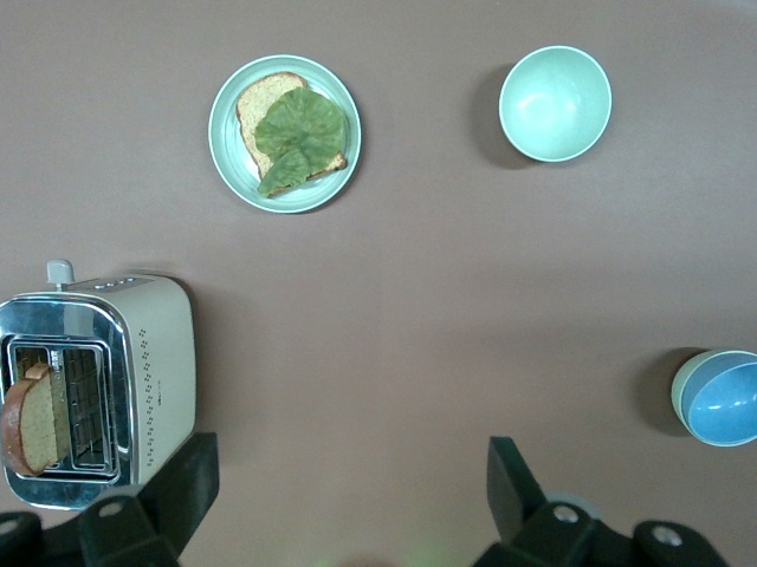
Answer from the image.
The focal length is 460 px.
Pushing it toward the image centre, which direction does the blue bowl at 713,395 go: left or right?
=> Left
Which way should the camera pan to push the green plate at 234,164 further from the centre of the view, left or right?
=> Right
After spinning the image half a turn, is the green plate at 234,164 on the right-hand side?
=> Yes
